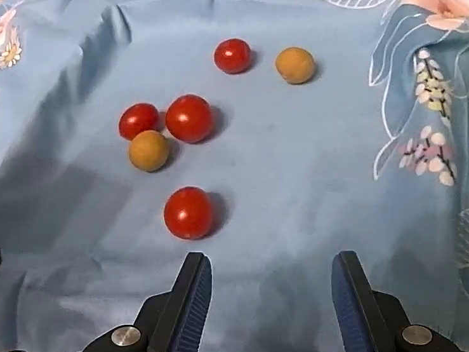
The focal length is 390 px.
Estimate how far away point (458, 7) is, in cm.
28.1
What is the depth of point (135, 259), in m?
0.203
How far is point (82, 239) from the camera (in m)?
0.219
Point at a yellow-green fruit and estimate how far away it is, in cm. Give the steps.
Position in the image: (148, 151)
Edge pixels: (134, 165), (163, 136)
Apparent size = √((163 − 134)² + (165 − 136)²) = 41 px
Actual size ≈ 2.6 cm
Depth = focal length × actual size ÷ apparent size = 390 × 2.6 ÷ 41 = 24.7 cm
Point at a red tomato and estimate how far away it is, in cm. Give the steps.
Position in the image: (186, 211)
Edge pixels: (184, 187), (191, 240)
Apparent size = √((191 − 184)² + (240 − 187)²) = 53 px
Actual size ≈ 2.8 cm
Depth = focal length × actual size ÷ apparent size = 390 × 2.8 ÷ 53 = 20.6 cm
